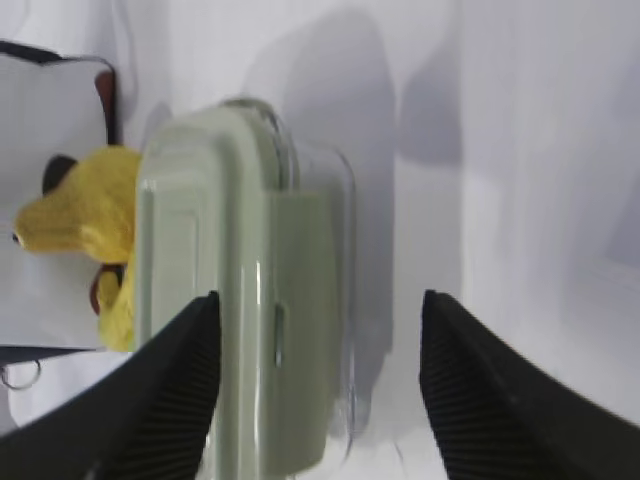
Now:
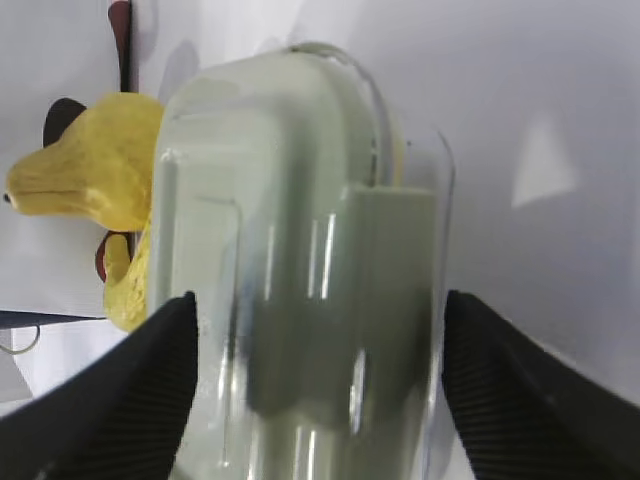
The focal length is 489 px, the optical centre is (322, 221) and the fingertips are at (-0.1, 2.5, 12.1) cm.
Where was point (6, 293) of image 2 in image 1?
[12, 328]
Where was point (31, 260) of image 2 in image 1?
[34, 297]
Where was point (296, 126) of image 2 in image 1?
[228, 155]
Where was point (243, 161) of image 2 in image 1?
[197, 183]
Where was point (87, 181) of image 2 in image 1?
[82, 220]
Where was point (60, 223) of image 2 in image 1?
[59, 260]
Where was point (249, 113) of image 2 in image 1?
[199, 149]
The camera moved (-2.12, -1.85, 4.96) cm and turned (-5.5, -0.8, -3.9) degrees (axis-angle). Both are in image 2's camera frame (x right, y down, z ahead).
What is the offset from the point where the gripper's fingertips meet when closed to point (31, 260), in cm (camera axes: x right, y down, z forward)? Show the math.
Match in image 1: (34, 297)
Lens distortion: small
With the camera's turn undone = (34, 297) rotated by (5.5, 0.8, 3.9) degrees = (43, 230)
Shift in y = 230 - 260 = -30 px
Pixels from centre = 230 - 221 = 9 px
Depth = (focal length * move down - pixels from centre * move ahead) / shift = (489 * (-1.85) - 9 * 4.96) / (-30) = (-904.65 - 44.64) / (-30) = -949.29 / (-30) = 31.6 cm
Right of the camera ≈ -18.5 cm
Down from the camera ≈ 2.5 cm
From the fingertips = (right, down, depth) - fingertips = (-18.5, 2.5, 31.6) - (-0.1, 2.5, 12.1) = (-18.4, 0.0, 19.5) cm
Is that point where the fingertips would close? no
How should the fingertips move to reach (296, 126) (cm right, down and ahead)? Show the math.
Match in image 1: (228, 155)
Lens distortion: small
With the camera's turn undone = (228, 155) rotated by (5.5, 0.8, 3.9) degrees = (240, 101)
Shift in x = 240 - 296 = -56 px
Pixels from centre = 240 - 322 = -82 px
Depth = (focal length * move right - pixels from centre * move ahead) / shift = (489 * (-2.12) - (-82) * 4.96) / (-56) = (-1036.68 - (-406.72)) / (-56) = -629.96 / (-56) = 11.2 cm
Right of the camera = (x - centre x) * depth / focal length = (296 - 322) * 11.2 / 489 = -0.6 cm
Down from the camera = (y - centre y) * depth / focal length = (126 - 221) * 11.2 / 489 = -2.2 cm
From the fingertips = (right, down, depth) - fingertips = (-0.6, -2.2, 11.2) - (-0.1, 2.5, 12.1) = (-0.5, -4.7, -0.9) cm
Is that point where the fingertips would close? no
